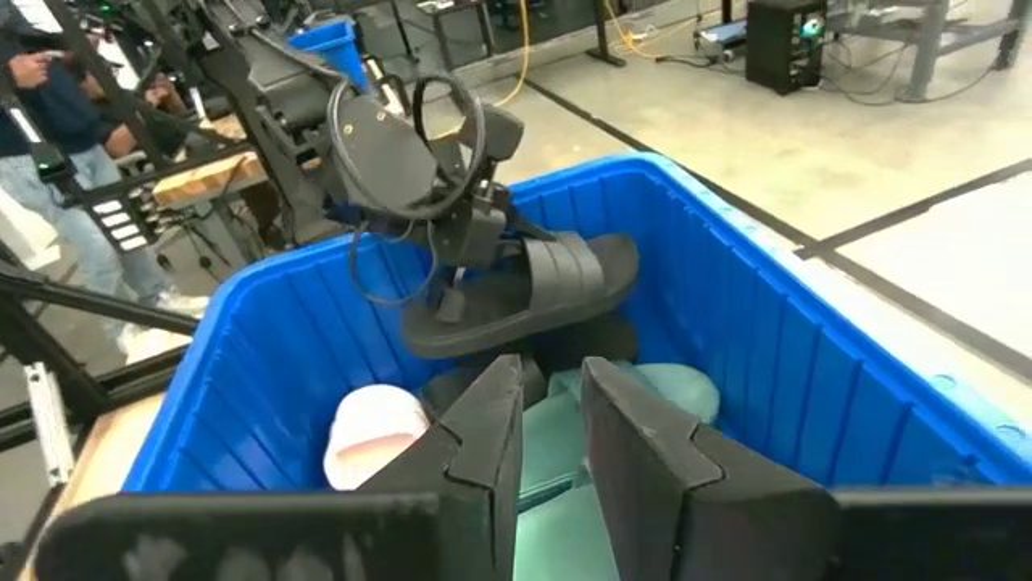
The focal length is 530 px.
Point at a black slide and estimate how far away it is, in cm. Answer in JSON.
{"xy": [571, 276], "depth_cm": 43.3}
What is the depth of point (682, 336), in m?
0.527
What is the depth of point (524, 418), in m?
0.480
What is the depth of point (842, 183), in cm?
231.1
